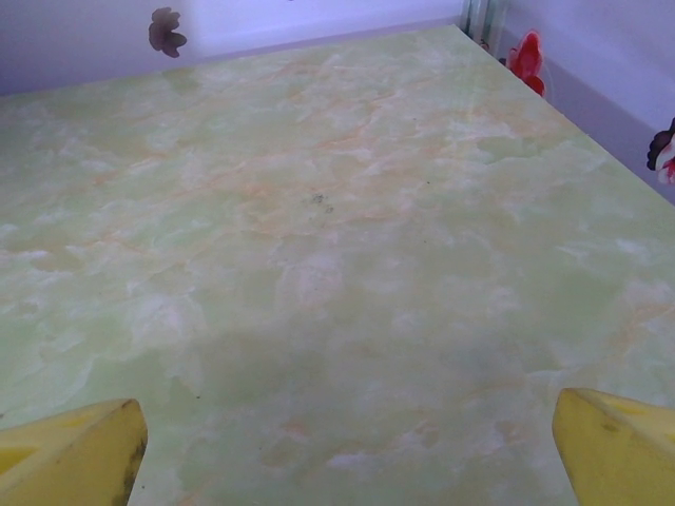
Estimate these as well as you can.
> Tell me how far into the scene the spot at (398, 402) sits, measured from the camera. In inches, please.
6.3
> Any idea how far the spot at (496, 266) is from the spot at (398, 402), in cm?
8.7
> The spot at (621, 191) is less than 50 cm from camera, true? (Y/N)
Y
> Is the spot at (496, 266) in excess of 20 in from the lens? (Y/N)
N
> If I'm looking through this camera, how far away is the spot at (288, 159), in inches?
10.7
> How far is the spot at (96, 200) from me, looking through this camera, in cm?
25.3
